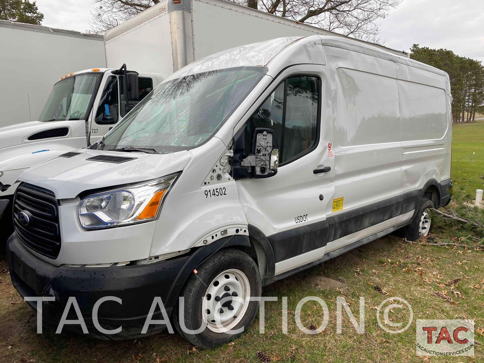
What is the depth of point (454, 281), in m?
4.28
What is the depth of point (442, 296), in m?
3.92
